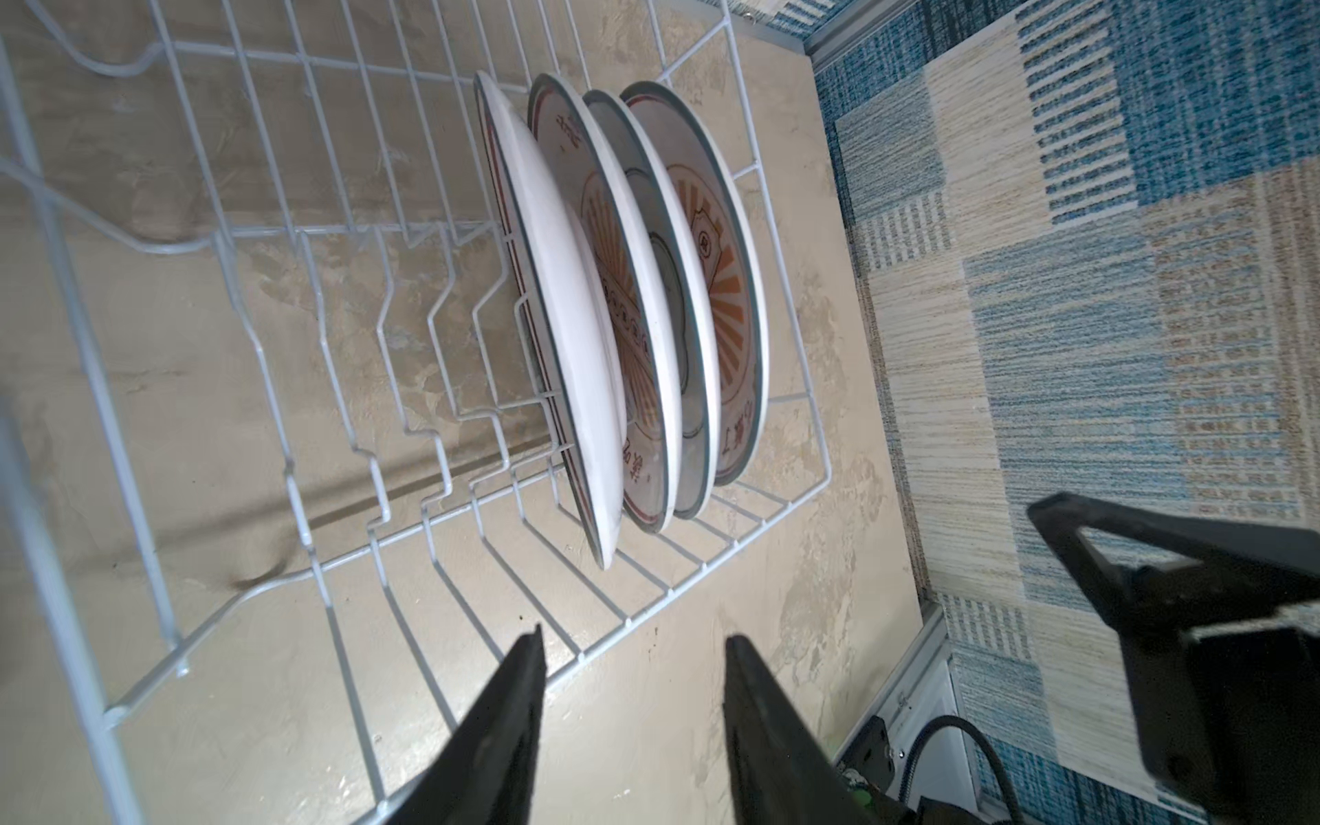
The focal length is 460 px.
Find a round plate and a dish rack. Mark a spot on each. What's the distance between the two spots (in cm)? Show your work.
Round plate: pixel (685, 147), depth ≈ 17.9 cm
Dish rack: pixel (515, 471), depth ≈ 29.8 cm
Gap in the image plane ≈ 16.6 cm
Depth gap = 29.8 − 17.9 = 11.9 cm
Distance = √(gap in the image plane² + depth gap²) = √(16.6² + 11.9²) = 20.4 cm
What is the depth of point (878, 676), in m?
0.546
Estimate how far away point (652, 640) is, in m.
0.352
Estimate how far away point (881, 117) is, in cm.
57.4
